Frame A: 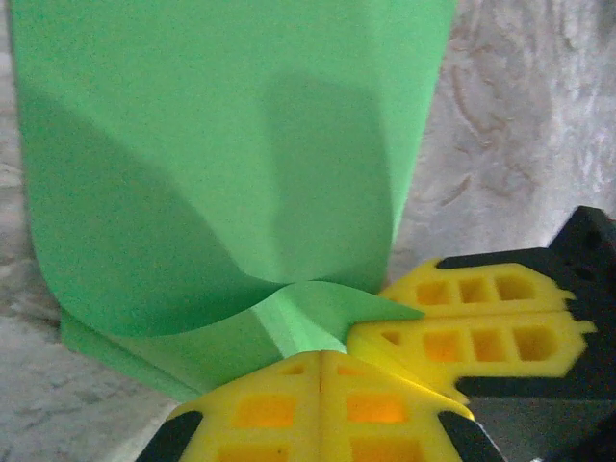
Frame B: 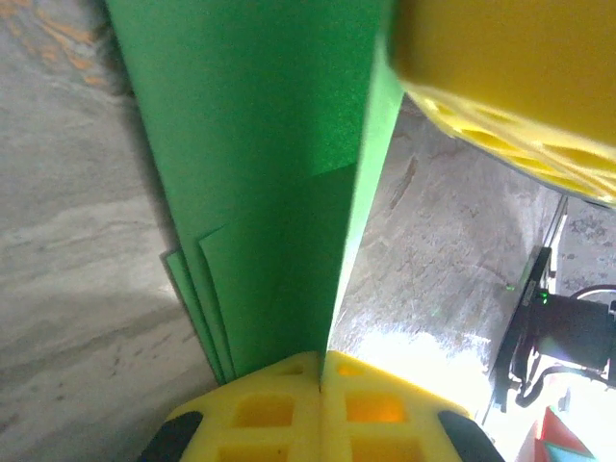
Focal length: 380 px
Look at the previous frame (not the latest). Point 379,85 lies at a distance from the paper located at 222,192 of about 2 inches.
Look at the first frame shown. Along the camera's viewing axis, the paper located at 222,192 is 3 inches out.
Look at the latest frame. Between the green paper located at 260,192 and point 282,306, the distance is 1 inch.
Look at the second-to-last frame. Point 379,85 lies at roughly 4 inches from the camera.
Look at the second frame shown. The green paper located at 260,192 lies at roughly 3 inches from the camera.
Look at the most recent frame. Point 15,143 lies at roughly 2 inches from the camera.
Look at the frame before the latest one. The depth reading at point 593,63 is 10 inches.
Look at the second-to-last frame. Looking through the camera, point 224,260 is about 3 inches away.
